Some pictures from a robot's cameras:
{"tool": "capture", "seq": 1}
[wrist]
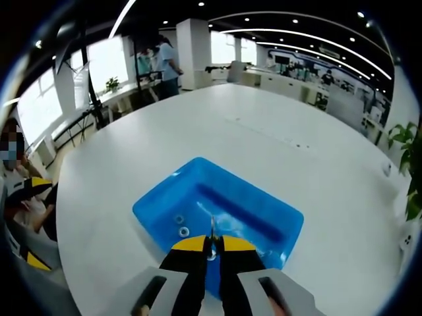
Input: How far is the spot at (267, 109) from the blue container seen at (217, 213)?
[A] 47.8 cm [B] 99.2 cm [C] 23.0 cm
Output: A
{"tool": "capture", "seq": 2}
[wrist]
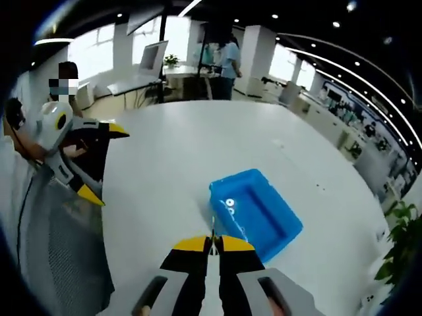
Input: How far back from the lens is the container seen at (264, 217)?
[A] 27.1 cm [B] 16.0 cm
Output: A
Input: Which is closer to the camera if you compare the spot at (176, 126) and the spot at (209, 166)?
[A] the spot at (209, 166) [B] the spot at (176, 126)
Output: A
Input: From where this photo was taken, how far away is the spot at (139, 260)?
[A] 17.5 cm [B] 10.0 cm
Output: A
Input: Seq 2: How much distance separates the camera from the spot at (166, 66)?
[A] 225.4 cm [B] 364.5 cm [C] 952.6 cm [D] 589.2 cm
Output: A
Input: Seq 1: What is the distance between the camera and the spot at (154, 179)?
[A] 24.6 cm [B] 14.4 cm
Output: A
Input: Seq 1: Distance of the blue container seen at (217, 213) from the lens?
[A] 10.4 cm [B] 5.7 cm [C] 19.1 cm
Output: C
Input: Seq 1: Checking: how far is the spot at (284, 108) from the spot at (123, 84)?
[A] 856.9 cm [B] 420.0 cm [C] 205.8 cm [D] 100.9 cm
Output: B
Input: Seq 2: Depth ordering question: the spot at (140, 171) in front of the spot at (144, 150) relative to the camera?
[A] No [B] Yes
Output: B
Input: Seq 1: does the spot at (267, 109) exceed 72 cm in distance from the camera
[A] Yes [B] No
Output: B
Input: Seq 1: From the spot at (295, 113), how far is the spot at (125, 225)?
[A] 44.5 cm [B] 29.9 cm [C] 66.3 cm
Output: C
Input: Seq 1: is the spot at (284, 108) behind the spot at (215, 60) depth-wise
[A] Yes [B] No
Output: B
